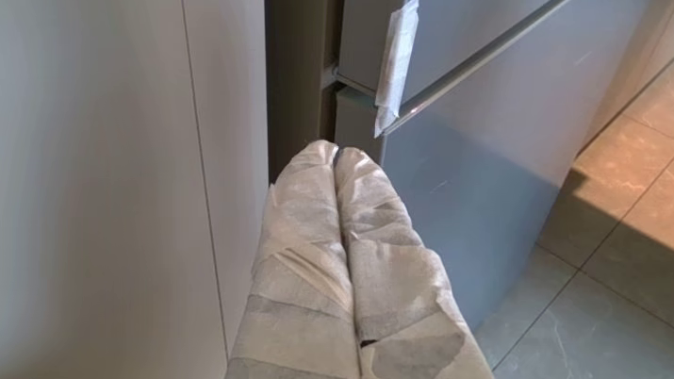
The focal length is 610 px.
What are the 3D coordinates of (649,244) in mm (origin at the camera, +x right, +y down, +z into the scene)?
(691, 124, 1426)

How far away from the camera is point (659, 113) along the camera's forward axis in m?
1.737

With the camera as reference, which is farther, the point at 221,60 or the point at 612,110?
the point at 612,110

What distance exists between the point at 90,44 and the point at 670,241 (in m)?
1.439

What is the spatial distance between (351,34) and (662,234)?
1.266m

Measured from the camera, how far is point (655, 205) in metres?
1.507

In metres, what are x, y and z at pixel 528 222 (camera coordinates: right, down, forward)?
(0.312, 0.054, 1.043)

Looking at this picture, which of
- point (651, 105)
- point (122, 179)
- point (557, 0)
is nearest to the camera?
point (122, 179)

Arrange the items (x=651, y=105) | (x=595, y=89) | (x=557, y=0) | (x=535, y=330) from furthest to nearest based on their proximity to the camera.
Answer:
(x=651, y=105) > (x=535, y=330) > (x=595, y=89) > (x=557, y=0)

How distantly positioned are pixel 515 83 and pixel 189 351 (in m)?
0.407

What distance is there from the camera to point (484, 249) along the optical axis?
0.894 m

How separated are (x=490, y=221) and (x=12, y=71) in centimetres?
66.9

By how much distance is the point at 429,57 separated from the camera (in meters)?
0.465

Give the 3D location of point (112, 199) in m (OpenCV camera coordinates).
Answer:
(-0.143, 0.006, 0.376)

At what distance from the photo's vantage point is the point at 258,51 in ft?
1.377

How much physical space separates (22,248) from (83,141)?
0.238 ft

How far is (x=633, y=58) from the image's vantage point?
4.495 feet

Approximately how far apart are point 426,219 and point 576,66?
29.8 cm

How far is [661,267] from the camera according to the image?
1388 millimetres

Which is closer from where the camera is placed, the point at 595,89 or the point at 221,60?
the point at 221,60

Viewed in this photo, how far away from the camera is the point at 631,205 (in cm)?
150.1

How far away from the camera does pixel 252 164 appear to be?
1.589 ft

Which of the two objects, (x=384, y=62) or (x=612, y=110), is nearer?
(x=384, y=62)
